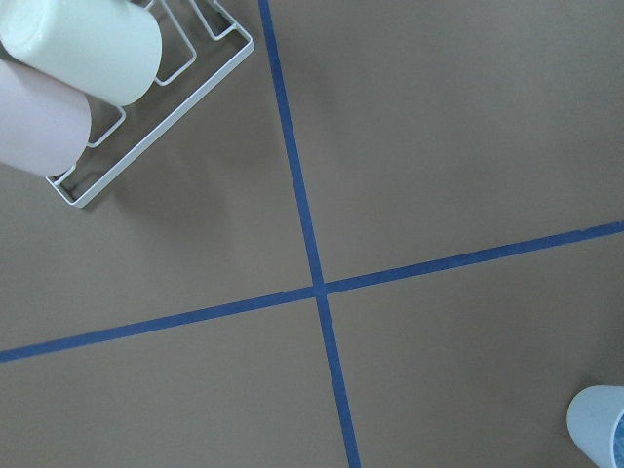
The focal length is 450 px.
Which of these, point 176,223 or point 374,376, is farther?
point 176,223

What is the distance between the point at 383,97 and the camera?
422 millimetres

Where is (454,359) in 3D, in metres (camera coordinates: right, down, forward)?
(0.121, 0.104, 0.385)

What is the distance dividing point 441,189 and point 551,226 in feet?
0.327

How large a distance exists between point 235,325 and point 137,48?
0.234 m

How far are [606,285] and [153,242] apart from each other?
15.74 inches

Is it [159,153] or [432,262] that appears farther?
[159,153]

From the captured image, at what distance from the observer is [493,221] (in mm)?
399

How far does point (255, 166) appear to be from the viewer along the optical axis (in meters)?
0.420

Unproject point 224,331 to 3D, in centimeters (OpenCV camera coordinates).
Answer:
(-7.8, 8.4, 40.1)

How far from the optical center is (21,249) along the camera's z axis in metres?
0.423

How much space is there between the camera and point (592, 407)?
0.342m

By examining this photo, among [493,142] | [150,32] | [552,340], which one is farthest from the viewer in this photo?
[493,142]

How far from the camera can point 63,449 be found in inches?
15.60

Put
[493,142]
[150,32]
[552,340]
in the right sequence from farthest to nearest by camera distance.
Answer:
[493,142], [552,340], [150,32]

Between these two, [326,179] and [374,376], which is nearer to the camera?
[374,376]

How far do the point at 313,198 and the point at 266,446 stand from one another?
0.716 ft

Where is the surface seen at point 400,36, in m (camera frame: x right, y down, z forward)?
(0.083, -0.190, 0.430)

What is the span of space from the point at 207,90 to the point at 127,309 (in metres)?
0.217

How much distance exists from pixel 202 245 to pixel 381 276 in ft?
0.537

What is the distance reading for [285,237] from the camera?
1.340 ft

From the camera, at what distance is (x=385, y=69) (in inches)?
16.78

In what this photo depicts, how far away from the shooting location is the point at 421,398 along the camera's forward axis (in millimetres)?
382
